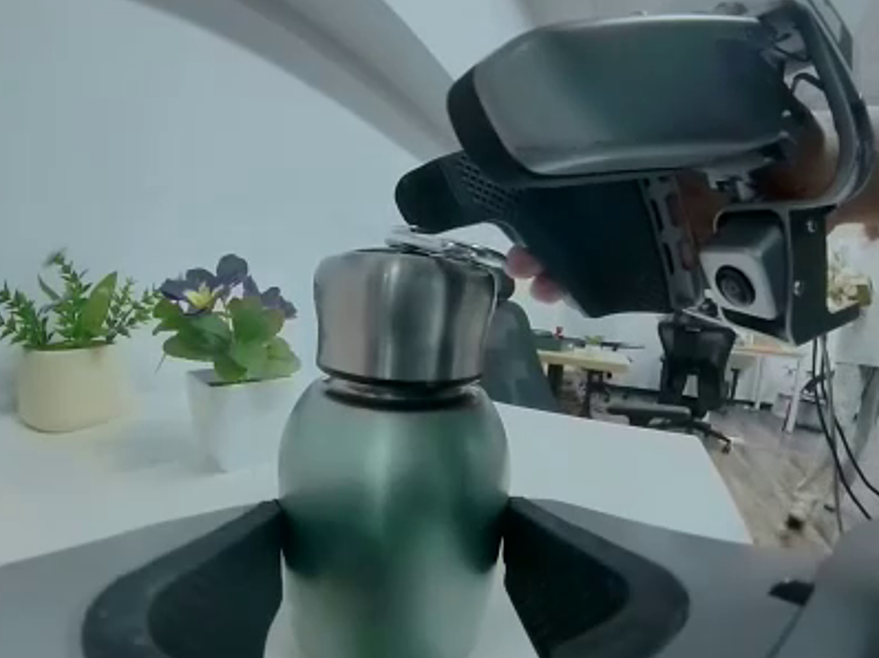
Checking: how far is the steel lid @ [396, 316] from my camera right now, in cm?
The depth is 7.0 centimeters.

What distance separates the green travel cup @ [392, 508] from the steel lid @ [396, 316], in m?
approx 0.041 meters

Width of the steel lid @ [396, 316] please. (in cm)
About 2.9 centimeters, judging by the image.

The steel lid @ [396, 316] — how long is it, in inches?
Maybe 1.6 inches.

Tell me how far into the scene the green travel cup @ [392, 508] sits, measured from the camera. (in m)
Somewhere near 0.067 meters.

